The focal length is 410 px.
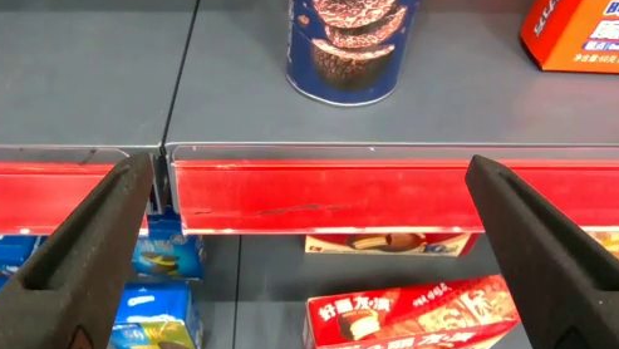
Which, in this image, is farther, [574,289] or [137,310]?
[137,310]

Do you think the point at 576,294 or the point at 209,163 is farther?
the point at 209,163

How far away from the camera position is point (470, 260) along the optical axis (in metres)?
0.622

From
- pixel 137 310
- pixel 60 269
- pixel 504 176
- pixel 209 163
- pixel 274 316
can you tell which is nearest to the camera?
pixel 60 269

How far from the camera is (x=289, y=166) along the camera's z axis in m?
0.211

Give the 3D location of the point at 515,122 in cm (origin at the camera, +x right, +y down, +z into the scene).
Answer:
(11.3, -2.9, 23.3)

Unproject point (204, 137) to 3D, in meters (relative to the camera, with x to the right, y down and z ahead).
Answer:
(-0.055, -0.019, 0.210)

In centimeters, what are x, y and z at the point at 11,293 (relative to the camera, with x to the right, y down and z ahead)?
(-5.4, 2.2, 7.1)

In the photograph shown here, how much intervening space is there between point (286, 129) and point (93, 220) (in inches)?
5.43

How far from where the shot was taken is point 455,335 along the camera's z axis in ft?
1.518

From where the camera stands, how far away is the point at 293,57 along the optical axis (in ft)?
0.751

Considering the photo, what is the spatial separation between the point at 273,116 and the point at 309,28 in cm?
4.9

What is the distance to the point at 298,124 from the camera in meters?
0.222

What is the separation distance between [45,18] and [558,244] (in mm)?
319

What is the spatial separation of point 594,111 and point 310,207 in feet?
0.560

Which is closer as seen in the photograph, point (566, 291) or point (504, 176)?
point (566, 291)

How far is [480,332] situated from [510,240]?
1.392 ft

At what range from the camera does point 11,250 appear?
46.0 centimetres

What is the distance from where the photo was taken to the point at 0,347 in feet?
0.205

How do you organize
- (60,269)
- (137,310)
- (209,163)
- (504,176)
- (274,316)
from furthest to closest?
(274,316)
(137,310)
(209,163)
(504,176)
(60,269)

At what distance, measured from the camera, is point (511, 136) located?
8.90 inches

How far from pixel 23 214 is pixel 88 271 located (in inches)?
6.65

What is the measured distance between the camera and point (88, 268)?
80 mm
